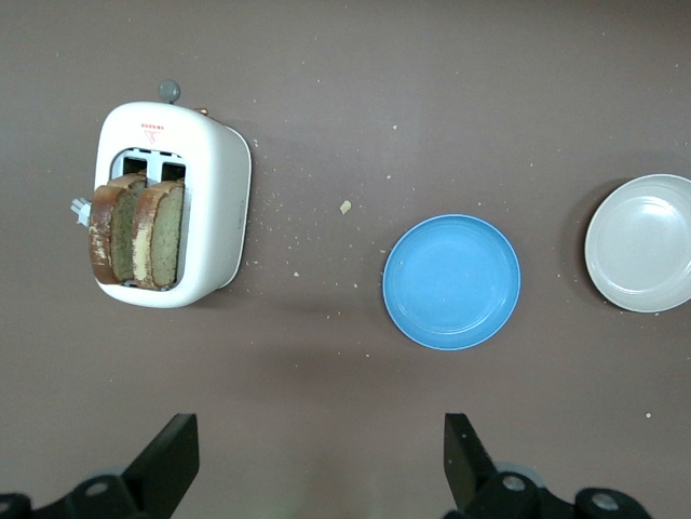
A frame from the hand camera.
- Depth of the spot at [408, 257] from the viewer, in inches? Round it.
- 24 inches.
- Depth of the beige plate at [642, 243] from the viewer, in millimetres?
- 608 millimetres.
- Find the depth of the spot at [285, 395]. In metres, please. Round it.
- 0.65 metres.
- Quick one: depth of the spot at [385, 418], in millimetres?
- 658 millimetres.
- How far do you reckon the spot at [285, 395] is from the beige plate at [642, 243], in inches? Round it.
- 23 inches.
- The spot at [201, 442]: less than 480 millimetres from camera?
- Nope.
